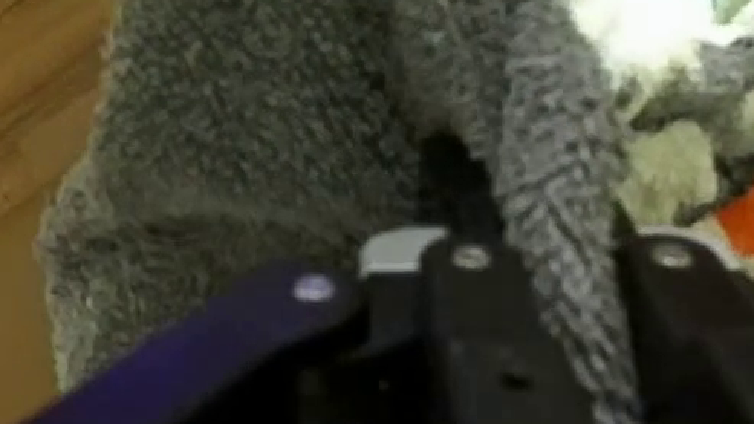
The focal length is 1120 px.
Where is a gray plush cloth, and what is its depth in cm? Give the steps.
Position in the image: (343, 23)
Edges: (104, 78), (619, 138)
Size in pixels = sqrt((619 - 104)^2 + (138 - 78)^2) = 518 px
True size ≈ 7.1 cm
Distance = focal length * true size / size in pixels = 1120 * 7.1 / 518 = 15.4 cm
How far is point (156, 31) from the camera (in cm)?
15.6
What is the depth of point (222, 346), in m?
0.111
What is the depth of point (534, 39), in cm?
14.9
